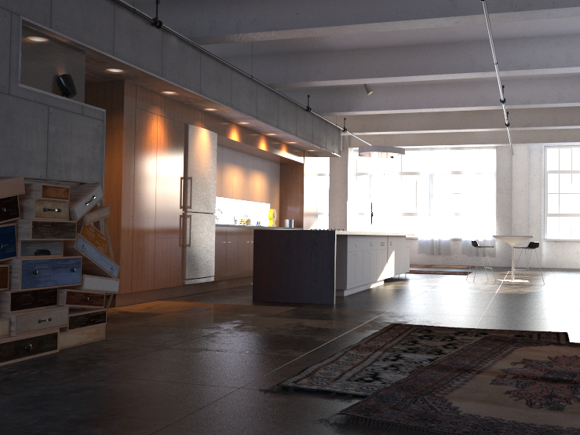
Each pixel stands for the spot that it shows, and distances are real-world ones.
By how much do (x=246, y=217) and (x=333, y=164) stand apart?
687 centimetres

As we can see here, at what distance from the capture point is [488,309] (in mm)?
8594

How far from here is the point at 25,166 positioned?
238 inches

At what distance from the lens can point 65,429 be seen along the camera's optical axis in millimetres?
3180

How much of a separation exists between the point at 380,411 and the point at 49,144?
4.25m

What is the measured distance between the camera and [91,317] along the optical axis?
5704mm

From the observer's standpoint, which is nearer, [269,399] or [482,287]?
[269,399]

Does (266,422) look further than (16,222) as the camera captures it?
No

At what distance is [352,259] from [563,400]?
6771mm

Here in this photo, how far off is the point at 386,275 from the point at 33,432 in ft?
33.6

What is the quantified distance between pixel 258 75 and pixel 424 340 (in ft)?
23.7

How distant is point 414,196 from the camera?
22.5 meters

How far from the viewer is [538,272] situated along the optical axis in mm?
18371

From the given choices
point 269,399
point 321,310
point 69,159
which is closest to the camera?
point 269,399

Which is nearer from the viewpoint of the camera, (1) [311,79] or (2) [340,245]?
(2) [340,245]

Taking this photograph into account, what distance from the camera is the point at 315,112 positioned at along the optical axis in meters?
13.8

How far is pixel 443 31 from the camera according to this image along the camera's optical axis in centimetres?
1031

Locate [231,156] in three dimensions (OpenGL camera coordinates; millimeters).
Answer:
(-1062, 1113, -12735)

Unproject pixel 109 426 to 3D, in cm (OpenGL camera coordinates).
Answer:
(-83, -96, -322)

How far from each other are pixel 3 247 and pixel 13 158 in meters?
1.32

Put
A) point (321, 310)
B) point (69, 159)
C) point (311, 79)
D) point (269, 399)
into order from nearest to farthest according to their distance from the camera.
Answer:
point (269, 399), point (69, 159), point (321, 310), point (311, 79)

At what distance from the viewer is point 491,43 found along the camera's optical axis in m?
8.41

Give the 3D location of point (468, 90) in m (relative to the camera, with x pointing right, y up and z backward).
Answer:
(3.52, 2.51, -13.64)
